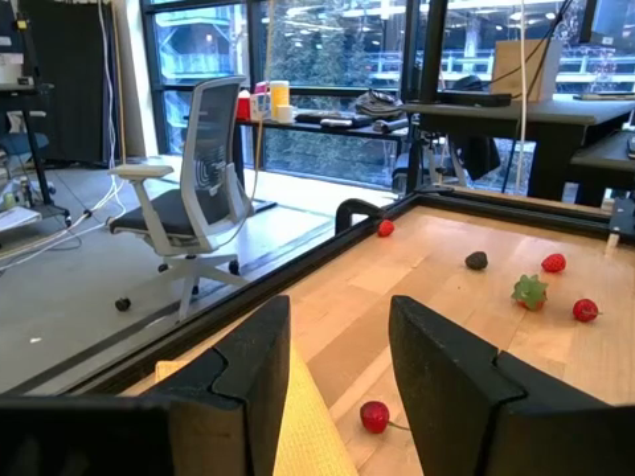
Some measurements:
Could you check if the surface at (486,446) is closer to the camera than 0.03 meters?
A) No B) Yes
A
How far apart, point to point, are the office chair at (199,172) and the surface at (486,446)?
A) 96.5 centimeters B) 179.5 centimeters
B
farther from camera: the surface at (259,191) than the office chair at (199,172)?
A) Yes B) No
A
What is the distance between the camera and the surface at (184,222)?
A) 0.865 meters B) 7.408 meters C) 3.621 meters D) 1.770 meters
D
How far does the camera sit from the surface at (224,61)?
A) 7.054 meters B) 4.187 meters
B
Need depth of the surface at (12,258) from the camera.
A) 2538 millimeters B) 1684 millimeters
A
